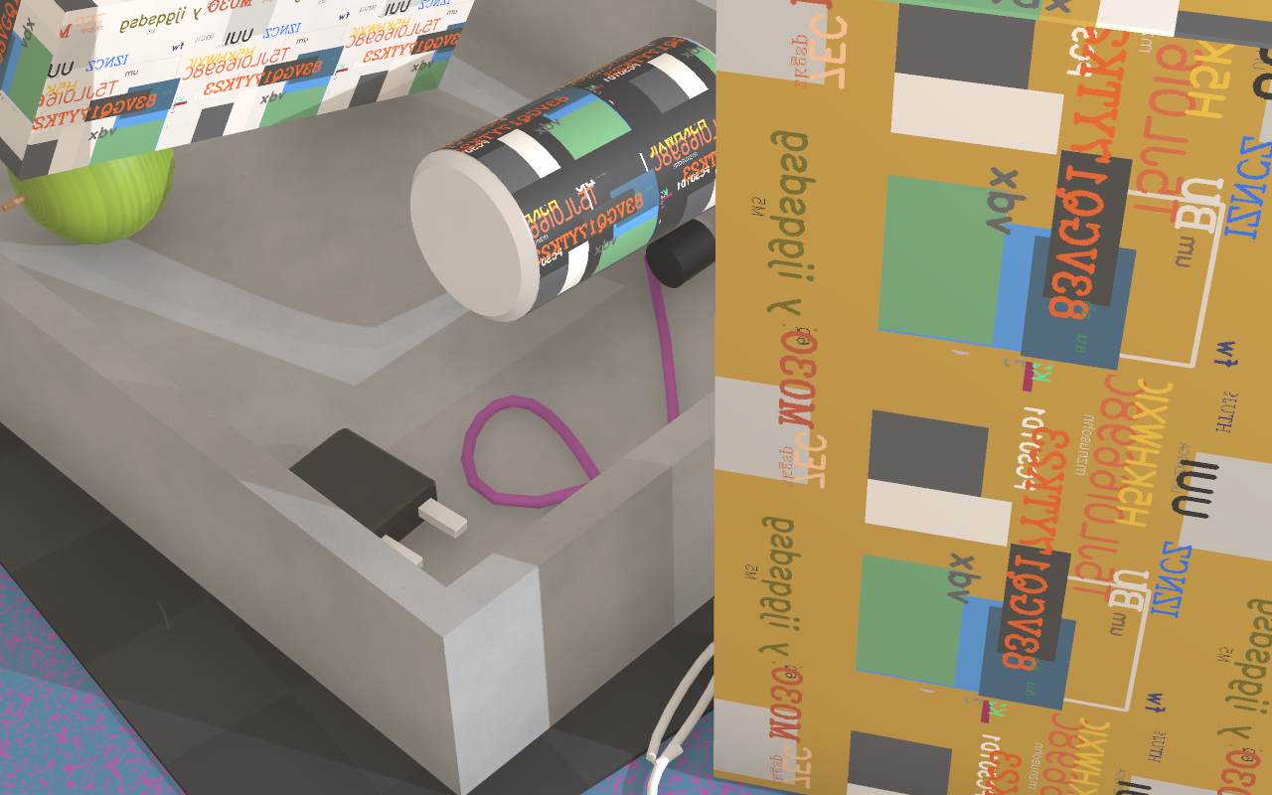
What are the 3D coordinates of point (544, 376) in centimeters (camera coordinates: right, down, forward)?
(-3.4, -0.8, 85.9)

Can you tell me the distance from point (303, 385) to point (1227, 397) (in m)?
0.390

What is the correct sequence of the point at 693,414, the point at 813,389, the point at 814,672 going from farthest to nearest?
the point at 693,414
the point at 814,672
the point at 813,389

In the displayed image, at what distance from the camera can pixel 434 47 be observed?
953mm

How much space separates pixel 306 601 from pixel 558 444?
0.441 feet

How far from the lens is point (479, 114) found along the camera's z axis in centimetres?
97.7

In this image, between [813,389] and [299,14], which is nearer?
[813,389]

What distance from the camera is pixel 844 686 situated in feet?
2.237

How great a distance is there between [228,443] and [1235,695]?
0.312 metres

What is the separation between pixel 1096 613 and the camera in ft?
2.084

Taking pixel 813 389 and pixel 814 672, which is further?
pixel 814 672

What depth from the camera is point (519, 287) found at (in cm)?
81.6

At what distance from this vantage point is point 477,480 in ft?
2.670

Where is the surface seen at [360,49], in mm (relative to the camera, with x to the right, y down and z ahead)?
(-108, -136, 918)

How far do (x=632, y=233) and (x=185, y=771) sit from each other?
249 millimetres

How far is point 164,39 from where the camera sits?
82.9 cm

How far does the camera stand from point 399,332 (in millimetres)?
878
